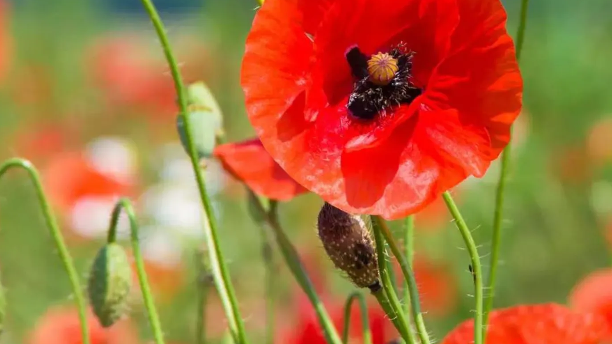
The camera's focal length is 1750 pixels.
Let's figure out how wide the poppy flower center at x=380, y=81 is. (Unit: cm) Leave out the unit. 2.0
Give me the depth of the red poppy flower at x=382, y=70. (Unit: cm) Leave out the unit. 39.5
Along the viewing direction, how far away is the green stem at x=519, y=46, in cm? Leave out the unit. 44.2
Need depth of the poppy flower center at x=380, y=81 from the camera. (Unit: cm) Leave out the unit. 39.6
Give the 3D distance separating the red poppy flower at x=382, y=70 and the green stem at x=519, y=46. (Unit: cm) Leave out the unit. 6.1
